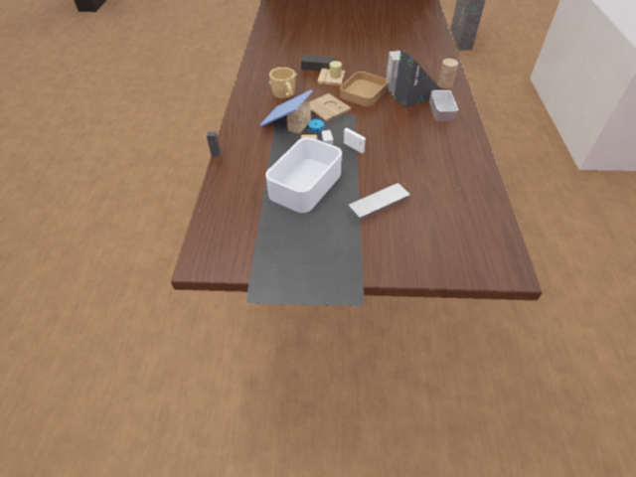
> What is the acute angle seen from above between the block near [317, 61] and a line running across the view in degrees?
10
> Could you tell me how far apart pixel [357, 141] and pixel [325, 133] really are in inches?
4
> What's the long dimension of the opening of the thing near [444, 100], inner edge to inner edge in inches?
4
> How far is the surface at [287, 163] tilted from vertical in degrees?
0
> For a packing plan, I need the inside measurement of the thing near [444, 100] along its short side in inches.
2
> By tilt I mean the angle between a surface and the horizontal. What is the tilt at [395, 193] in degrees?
1
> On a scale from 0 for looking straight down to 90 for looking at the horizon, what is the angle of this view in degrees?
41
